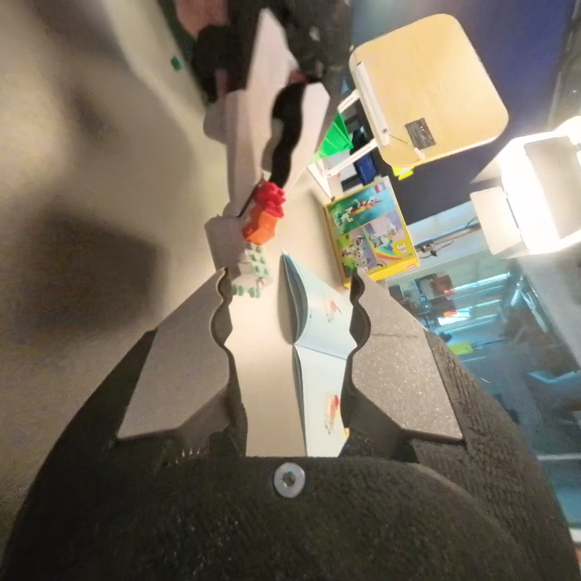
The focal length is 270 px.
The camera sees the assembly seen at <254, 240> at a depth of 172 millimetres.
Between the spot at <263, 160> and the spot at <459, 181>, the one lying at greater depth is the spot at <459, 181>.
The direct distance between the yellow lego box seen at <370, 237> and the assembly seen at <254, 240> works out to 404 millimetres.
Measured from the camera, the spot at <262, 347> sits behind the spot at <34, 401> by 134 millimetres.
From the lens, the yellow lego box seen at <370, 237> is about 526 millimetres away.
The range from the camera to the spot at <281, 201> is 169 millimetres.
